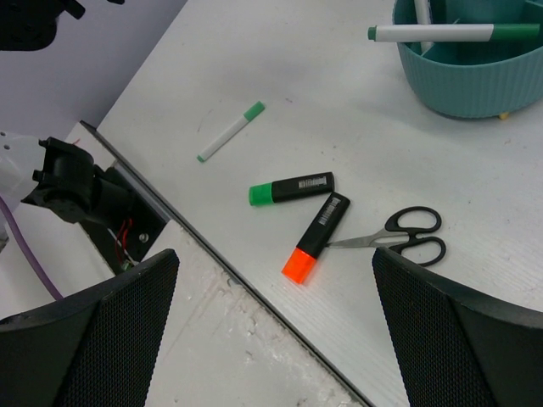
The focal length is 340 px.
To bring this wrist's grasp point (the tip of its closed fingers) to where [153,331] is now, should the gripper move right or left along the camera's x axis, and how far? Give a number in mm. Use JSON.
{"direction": "left", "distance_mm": 44}

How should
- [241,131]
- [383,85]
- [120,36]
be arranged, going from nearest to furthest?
[383,85] → [241,131] → [120,36]

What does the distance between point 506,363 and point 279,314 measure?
30.7 cm

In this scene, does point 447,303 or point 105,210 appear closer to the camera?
point 447,303

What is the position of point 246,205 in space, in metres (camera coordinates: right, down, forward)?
(-0.040, -0.004, 0.424)

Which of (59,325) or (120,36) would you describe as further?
(120,36)

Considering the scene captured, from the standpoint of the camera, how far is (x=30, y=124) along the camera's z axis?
627mm

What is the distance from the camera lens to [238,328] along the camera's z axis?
0.366m

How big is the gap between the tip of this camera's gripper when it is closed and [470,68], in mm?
217

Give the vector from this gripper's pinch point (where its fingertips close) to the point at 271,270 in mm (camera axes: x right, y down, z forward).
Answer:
(-6, 51, 228)

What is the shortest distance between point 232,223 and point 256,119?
15.2 centimetres

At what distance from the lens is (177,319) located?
0.410 meters

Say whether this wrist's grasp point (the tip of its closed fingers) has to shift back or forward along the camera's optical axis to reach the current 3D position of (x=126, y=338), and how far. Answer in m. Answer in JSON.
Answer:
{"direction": "back", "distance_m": 0.050}

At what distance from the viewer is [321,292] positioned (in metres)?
0.343

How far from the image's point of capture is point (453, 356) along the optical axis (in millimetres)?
83

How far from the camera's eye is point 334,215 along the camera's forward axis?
1.152 ft

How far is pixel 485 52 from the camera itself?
0.932 ft

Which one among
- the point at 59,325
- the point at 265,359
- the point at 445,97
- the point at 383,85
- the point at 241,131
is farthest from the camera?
the point at 241,131

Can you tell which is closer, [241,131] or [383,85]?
[383,85]

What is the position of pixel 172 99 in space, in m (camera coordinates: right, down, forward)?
(-0.182, -0.189, 0.575)

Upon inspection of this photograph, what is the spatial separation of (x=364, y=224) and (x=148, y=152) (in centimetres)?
38.9

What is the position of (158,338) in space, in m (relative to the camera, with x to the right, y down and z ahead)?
(-0.045, 0.049, 0.125)

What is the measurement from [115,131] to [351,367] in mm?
575

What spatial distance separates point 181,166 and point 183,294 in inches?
7.67

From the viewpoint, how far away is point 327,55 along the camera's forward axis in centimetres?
44.4

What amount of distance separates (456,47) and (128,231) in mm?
463

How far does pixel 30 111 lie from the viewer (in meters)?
0.617
